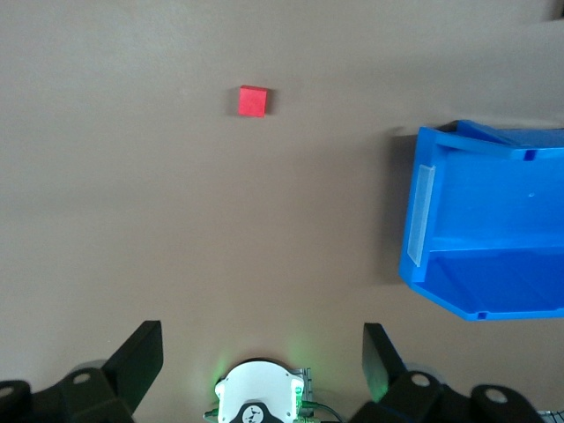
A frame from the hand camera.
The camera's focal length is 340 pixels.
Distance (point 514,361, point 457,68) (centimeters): 58.3
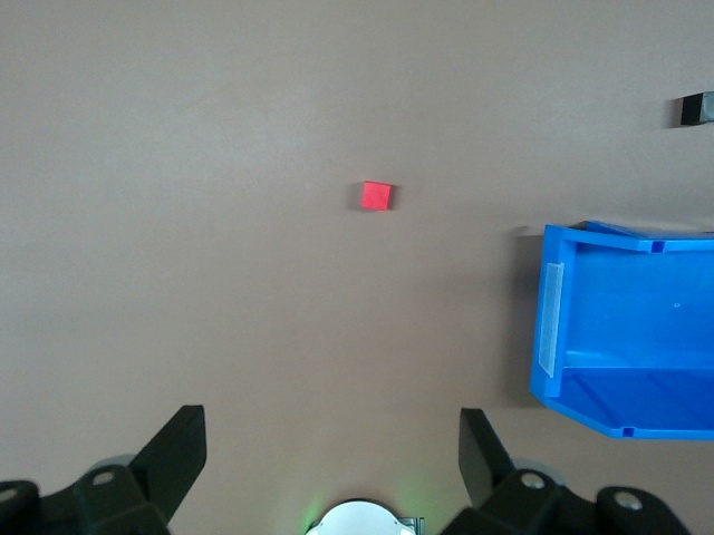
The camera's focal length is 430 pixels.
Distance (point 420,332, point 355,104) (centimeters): 32.9
